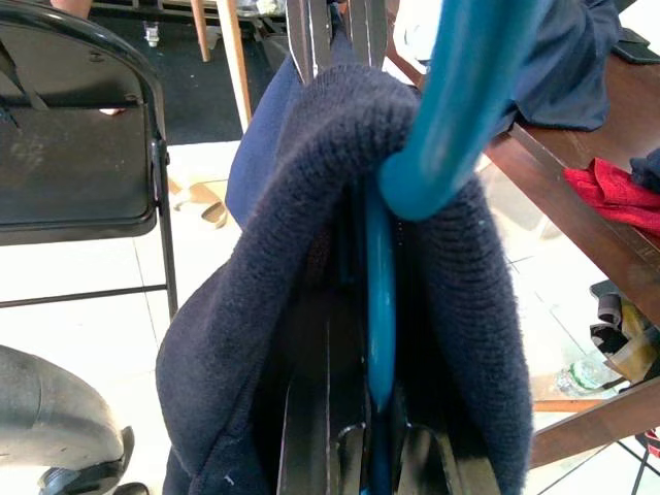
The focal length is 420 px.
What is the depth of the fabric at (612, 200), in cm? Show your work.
Real size ≈ 5.2 cm
Opposite edges: (603, 214), (629, 176)
Apparent size = √((629 - 603)² + (214 - 176)²) = 46 px
Distance from the camera = focal length · real size / apparent size = 420 · 5.2 / 46 = 47.5 cm
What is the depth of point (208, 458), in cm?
8.0
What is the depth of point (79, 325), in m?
0.987
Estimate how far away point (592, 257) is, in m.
0.519
